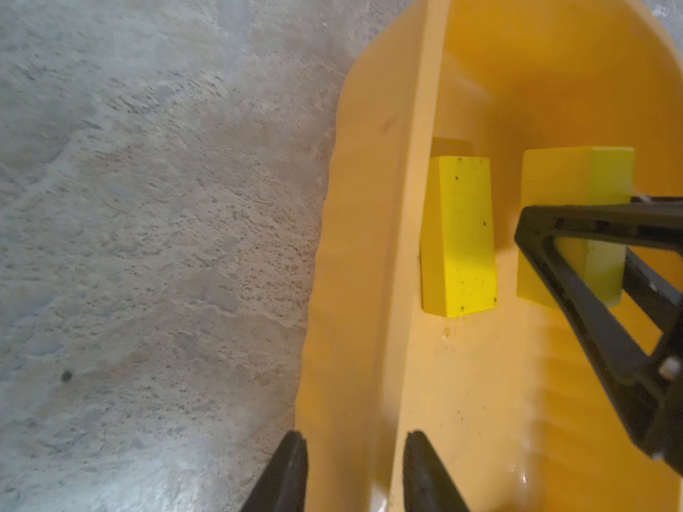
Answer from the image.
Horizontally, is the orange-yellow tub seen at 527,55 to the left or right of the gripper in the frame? right
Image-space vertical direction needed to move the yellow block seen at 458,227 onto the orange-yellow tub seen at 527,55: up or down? up
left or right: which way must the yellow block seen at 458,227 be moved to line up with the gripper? left
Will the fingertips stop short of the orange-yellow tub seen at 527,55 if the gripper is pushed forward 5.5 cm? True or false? true
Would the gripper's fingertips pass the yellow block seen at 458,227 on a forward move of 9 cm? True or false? true
